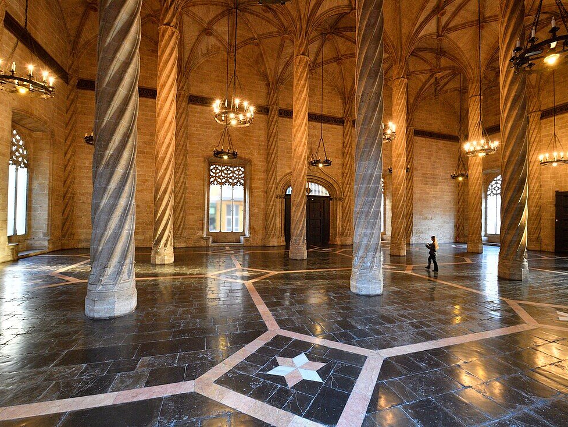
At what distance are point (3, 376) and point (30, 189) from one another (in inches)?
484

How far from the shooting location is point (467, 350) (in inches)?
136

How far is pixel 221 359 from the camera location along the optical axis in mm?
3240

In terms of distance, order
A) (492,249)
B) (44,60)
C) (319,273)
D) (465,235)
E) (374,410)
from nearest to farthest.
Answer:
(374,410) → (319,273) → (44,60) → (492,249) → (465,235)

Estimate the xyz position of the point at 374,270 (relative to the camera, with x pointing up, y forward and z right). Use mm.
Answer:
(-1268, 6128, 2038)

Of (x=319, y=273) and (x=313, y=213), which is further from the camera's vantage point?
(x=313, y=213)

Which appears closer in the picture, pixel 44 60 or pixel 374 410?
pixel 374 410

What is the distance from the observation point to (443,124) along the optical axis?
20768mm

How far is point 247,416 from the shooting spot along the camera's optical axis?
2.31 metres

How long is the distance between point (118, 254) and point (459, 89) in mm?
23637

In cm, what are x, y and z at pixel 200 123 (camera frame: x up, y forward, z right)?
(504, 1584, -464)

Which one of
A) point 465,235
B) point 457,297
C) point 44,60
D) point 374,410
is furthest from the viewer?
point 465,235

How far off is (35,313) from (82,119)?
1245 centimetres

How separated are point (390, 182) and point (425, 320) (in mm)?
16729

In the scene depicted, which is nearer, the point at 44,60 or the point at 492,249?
the point at 44,60

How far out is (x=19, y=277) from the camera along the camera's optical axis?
23.8 ft

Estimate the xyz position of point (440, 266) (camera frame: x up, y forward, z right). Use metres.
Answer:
(-1.94, 9.86, 5.74)

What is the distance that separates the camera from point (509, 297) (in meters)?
5.83

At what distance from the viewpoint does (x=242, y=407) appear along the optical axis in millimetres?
2420

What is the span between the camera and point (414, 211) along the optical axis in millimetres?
19698

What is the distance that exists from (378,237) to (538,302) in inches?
136

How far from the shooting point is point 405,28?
1361 centimetres

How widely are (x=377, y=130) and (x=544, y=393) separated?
5.21 meters
